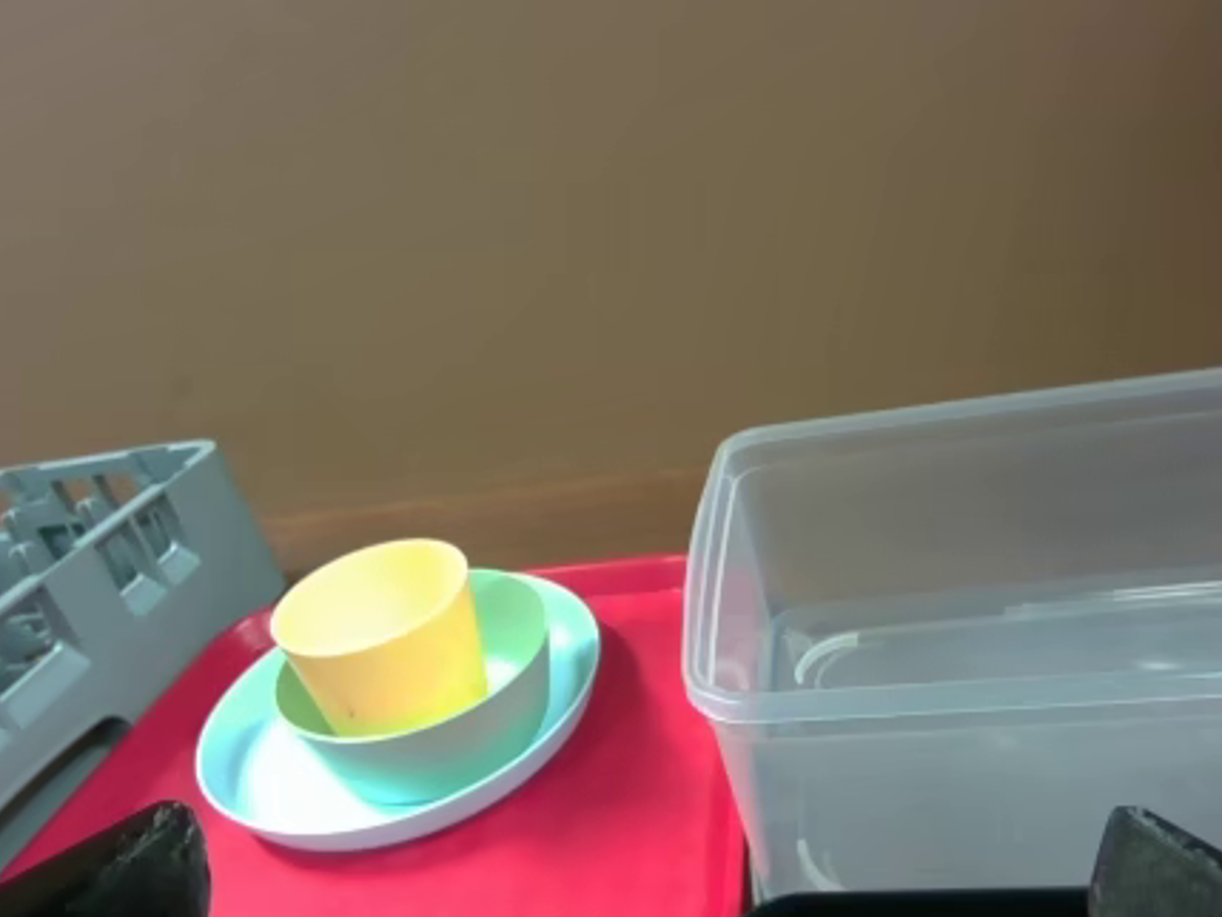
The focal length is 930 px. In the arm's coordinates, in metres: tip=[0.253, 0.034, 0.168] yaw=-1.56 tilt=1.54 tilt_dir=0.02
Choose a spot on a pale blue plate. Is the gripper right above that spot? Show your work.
Pale blue plate: at (269, 781)
Where the gripper would land: below the image
Error right in the image ≈ -0.202 m
Error up in the image ≈ 0.235 m
Image right, in the arm's axes = (cos(yaw), sin(yaw)) = (cos(-1.56), sin(-1.56)) = (0.011, -1.000)
Image up, in the arm's axes = (-sin(yaw), cos(yaw)) = (1.000, 0.011)
Move = error right × image right + error up × image up = -0.202 × (0.011, -1.000) + 0.235 × (1.000, 0.011) = (0.233, 0.205) m
Goal = tip + move = (0.253, 0.034) + (0.233, 0.205) = (0.486, 0.239) m
Distance to move = √(0.233² + 0.205²) = 0.310 m
Lined up (within 0.02 m)? 0.310 ≥ 0.02, so no
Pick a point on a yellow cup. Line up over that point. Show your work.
Yellow cup: at (377, 627)
Where the gripper would land: below the image
Error right in the image ≈ -0.126 m
Error up in the image ≈ 0.225 m
Image right, in the arm's axes = (cos(yaw), sin(yaw)) = (cos(-1.56), sin(-1.56)) = (0.011, -1.000)
Image up, in the arm's axes = (-sin(yaw), cos(yaw)) = (1.000, 0.011)
Move = error right × image right + error up × image up = -0.126 × (0.011, -1.000) + 0.225 × (1.000, 0.011) = (0.224, 0.128) m
Goal = tip + move = (0.253, 0.034) + (0.224, 0.128) = (0.477, 0.162) m
Distance to move = √(0.224² + 0.128²) = 0.258 m
Lined up before moving (within 0.02 m)? 0.258 ≥ 0.02, so no
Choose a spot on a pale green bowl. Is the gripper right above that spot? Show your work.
Pale green bowl: at (408, 767)
Where the gripper would land: below the image
Error right in the image ≈ -0.121 m
Error up in the image ≈ 0.196 m
Image right, in the arm's axes = (cos(yaw), sin(yaw)) = (cos(-1.56), sin(-1.56)) = (0.011, -1.000)
Image up, in the arm's axes = (-sin(yaw), cos(yaw)) = (1.000, 0.011)
Move = error right × image right + error up × image up = -0.121 × (0.011, -1.000) + 0.196 × (1.000, 0.011) = (0.195, 0.123) m
Goal = tip + move = (0.253, 0.034) + (0.195, 0.123) = (0.448, 0.157) m
Distance to move = √(0.195² + 0.123²) = 0.231 m
Lined up (within 0.02 m)? 0.231 ≥ 0.02, so no
